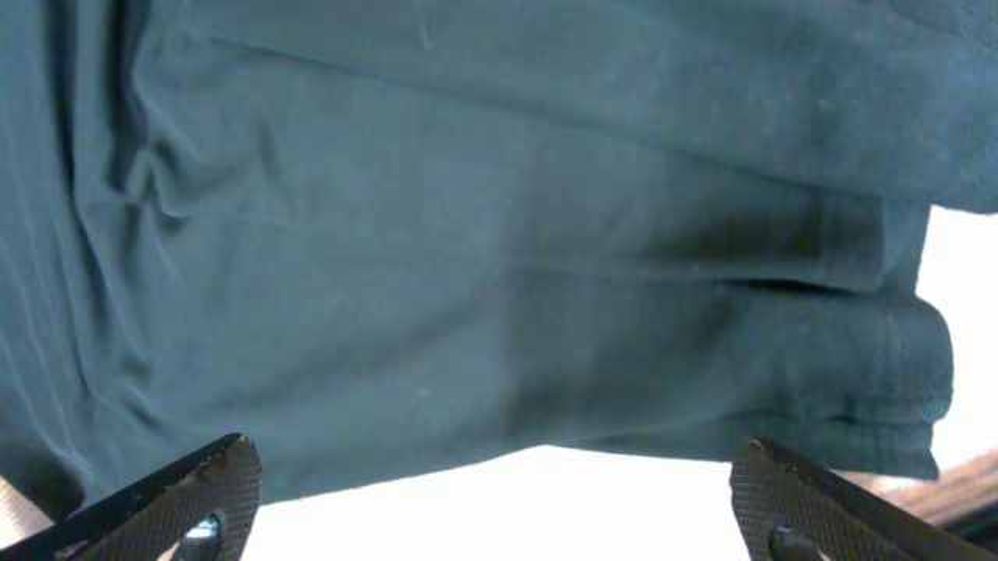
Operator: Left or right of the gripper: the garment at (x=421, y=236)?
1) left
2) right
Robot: 1
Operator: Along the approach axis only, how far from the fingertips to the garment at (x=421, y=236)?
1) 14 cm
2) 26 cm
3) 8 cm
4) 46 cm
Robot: 1
